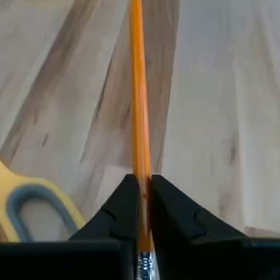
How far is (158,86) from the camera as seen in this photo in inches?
6.81

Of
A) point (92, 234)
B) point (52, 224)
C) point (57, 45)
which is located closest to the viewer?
point (92, 234)

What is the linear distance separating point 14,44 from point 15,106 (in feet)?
0.187

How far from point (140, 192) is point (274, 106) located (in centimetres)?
12.8

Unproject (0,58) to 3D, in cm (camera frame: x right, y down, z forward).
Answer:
(-9.4, -5.5, 17.0)

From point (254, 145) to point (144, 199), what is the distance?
3.72 inches

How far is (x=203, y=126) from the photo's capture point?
6.30 inches

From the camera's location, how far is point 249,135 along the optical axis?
16.1cm

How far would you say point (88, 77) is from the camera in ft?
0.557

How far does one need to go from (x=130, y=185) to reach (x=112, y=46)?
0.128m

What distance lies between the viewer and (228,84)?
0.597 ft

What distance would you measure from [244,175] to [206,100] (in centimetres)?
5.3

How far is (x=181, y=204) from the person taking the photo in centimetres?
7.8

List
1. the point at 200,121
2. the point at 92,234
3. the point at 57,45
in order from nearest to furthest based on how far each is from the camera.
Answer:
the point at 92,234 → the point at 200,121 → the point at 57,45

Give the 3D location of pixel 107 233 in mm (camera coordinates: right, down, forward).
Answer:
(-8, 22, 61)

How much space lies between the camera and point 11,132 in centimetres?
14.1

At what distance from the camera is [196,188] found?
0.455 feet

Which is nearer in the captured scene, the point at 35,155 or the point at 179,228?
the point at 179,228

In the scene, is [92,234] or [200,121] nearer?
[92,234]

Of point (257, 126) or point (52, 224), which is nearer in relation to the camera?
point (52, 224)

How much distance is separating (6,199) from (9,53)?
10.8cm

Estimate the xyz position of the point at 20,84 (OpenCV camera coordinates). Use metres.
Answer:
(-0.075, -0.035, 0.161)

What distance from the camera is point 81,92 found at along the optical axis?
0.163 meters
